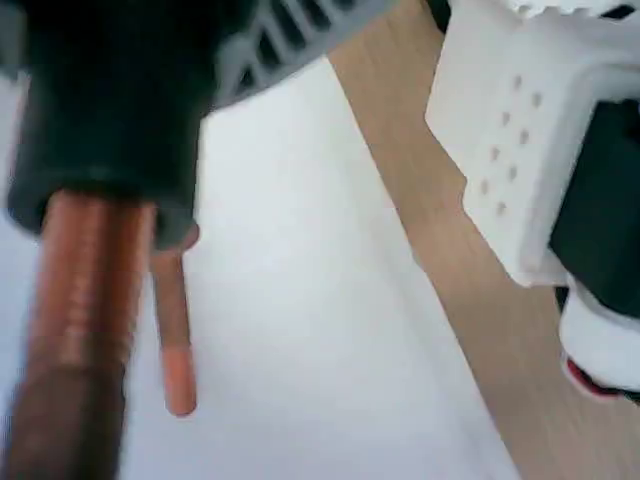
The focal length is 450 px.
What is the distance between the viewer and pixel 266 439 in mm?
244

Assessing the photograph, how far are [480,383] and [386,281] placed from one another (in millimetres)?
82

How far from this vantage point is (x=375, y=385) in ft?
0.843

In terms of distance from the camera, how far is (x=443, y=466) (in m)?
0.232

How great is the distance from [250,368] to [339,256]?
94mm

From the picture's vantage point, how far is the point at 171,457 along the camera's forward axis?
0.242m

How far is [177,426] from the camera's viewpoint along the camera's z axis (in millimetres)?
251

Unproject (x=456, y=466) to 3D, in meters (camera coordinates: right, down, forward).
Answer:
(0.064, 0.115, 0.231)

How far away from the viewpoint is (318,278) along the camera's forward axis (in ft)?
0.982

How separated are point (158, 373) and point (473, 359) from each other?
0.187 m

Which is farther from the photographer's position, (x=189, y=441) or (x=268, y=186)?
(x=268, y=186)

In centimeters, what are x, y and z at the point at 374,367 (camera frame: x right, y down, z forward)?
(2.5, 7.4, 26.3)

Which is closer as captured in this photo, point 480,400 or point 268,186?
point 480,400

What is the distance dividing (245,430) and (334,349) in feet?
0.217

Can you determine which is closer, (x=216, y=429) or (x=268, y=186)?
(x=216, y=429)

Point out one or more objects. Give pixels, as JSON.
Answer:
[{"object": "black sleeve", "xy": [110, 110]}]

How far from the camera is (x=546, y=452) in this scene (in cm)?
23.5

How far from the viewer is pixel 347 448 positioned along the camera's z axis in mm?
239
